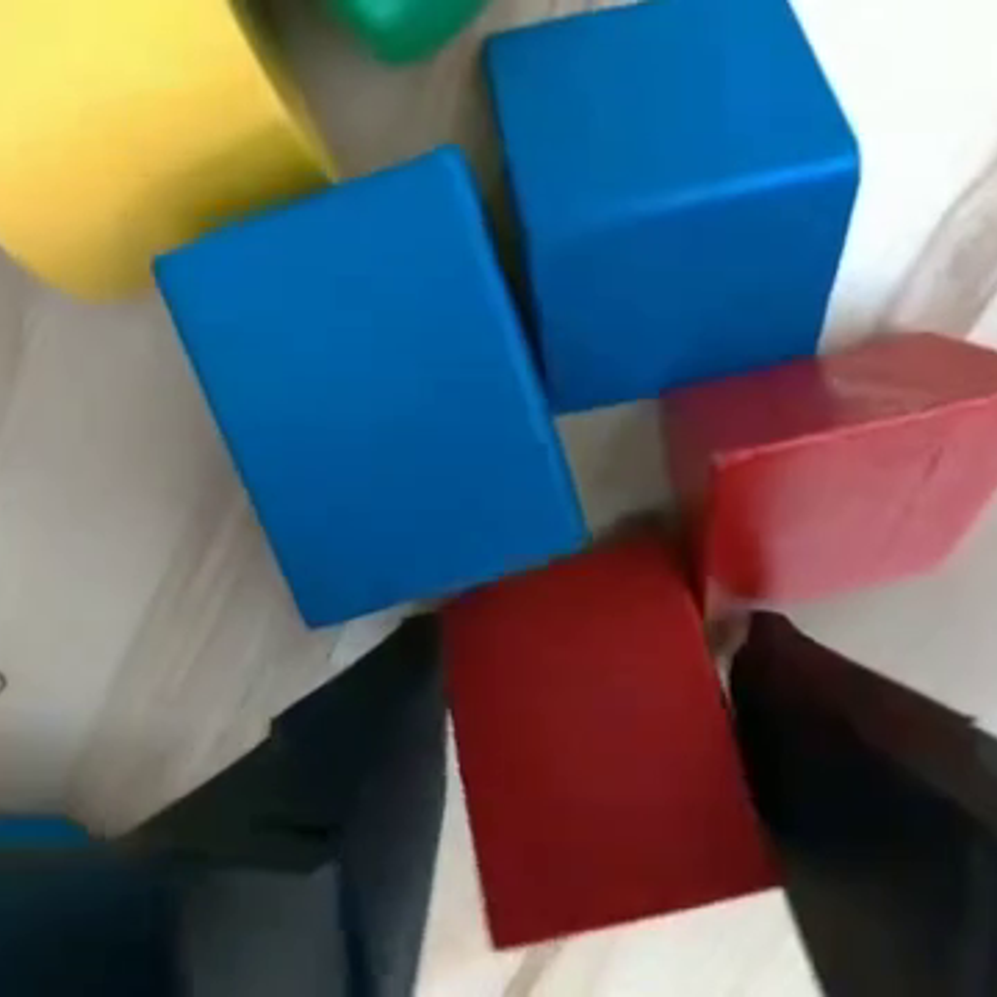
If the small blue block seen at [342, 306] and the red block seen at [618, 832] exchange spots in this image, where does the red block seen at [618, 832] sit relative to the small blue block seen at [342, 306], right or left?
left
A tray lid slides in from the camera's right side. Which is hidden first: the red block seen at [618, 832] or the small blue block seen at [342, 306]?
the red block
